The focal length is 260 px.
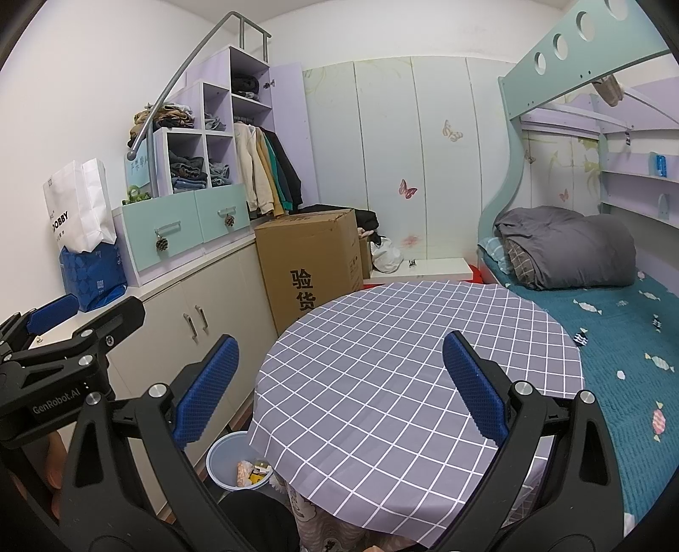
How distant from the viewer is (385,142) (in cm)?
162.9

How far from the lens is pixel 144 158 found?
2.791 ft

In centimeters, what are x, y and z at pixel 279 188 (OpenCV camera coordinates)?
(-34.7, -41.4, 142.5)

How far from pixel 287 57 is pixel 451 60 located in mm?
1224

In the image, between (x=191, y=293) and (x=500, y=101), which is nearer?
(x=191, y=293)

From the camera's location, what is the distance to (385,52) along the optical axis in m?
1.40

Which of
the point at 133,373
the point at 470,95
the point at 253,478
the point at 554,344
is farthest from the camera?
the point at 470,95

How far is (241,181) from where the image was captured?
131.8cm

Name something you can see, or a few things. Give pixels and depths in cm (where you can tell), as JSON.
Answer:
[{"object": "grey duvet", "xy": [569, 251]}, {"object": "grey checked cloth", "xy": [416, 364], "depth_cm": 37.9}]

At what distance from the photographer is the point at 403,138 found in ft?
5.21

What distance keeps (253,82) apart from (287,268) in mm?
1361

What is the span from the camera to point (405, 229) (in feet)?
5.86

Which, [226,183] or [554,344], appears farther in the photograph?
[226,183]

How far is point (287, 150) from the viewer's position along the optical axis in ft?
5.61

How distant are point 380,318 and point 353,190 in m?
1.39

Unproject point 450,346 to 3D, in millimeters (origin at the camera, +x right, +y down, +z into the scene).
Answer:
(48, 37, 103)

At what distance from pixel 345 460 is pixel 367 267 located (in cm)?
135.9

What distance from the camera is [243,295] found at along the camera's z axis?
3.882ft
